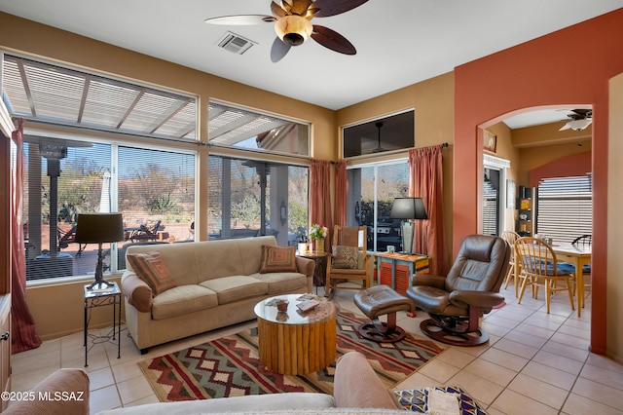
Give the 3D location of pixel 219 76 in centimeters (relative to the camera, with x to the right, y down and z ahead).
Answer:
(-135, -192, 436)

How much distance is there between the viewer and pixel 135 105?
3785 mm

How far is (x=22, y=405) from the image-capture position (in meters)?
0.98

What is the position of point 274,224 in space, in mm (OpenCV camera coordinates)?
(-637, 297, 5188)

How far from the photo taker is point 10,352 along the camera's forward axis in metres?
2.14

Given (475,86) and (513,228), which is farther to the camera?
(513,228)

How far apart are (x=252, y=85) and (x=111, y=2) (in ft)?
7.02

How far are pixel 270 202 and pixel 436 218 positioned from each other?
8.69ft

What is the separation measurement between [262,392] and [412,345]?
1.58 m

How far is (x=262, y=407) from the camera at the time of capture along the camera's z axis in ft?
4.41

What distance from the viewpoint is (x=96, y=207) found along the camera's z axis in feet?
11.5

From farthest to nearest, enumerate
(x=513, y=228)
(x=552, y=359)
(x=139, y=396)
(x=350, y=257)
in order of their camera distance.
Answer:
(x=513, y=228) > (x=350, y=257) > (x=552, y=359) > (x=139, y=396)

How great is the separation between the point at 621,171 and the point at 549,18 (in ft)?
5.38

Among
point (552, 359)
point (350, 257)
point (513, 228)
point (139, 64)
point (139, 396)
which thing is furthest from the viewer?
point (513, 228)

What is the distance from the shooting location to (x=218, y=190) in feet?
14.7

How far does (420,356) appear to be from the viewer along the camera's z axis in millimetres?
2771

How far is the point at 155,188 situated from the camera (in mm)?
3910

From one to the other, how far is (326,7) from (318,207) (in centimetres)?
361

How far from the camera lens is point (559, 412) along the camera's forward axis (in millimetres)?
2041

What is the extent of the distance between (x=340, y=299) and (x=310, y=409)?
3.81 meters

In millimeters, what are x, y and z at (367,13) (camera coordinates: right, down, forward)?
(546, -1894, 2900)

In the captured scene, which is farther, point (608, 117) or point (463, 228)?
point (463, 228)

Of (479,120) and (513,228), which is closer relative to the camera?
(479,120)
